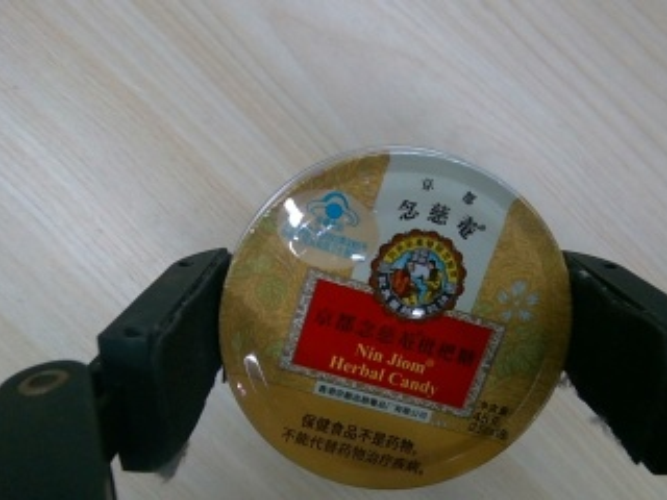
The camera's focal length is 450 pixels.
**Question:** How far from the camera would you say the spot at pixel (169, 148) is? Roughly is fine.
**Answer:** 153 millimetres

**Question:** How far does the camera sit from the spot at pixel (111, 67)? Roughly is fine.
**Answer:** 154 millimetres

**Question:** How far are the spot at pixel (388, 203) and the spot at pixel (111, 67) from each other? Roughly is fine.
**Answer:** 127 millimetres

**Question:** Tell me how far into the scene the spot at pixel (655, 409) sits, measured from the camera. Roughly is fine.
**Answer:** 62 millimetres

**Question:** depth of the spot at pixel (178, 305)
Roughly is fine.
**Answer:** 71 millimetres

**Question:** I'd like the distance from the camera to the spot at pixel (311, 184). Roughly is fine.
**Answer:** 73 millimetres

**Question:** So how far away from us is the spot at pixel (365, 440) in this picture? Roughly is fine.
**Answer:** 80 millimetres

